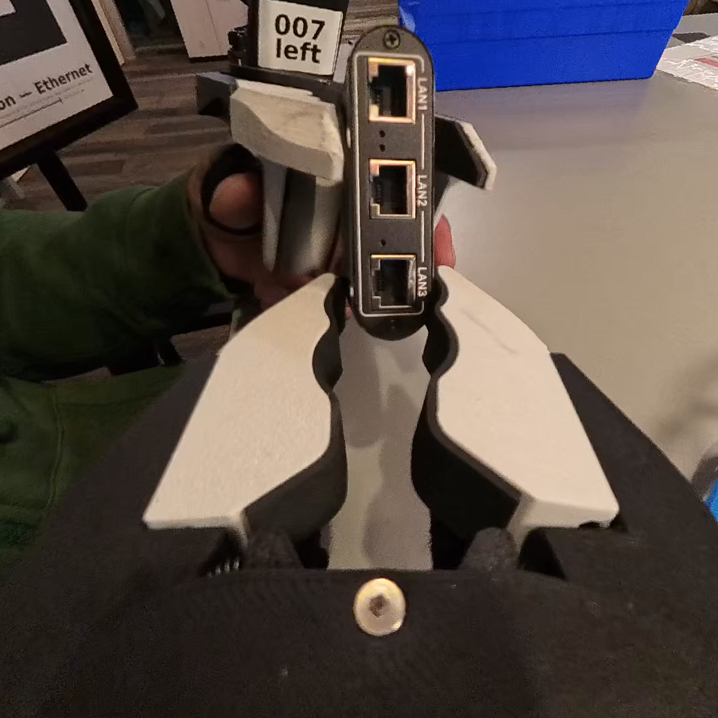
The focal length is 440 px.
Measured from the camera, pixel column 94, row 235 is 29.4 centimetres away.
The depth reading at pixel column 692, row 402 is 20.4 centimetres.
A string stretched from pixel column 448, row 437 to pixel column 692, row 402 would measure 19.5 centimetres.
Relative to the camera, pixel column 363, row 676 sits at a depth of 4.9 centimetres.
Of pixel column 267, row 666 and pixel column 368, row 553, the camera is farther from pixel column 368, row 553.
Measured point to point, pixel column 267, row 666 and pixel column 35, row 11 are 64.8 centimetres apart.
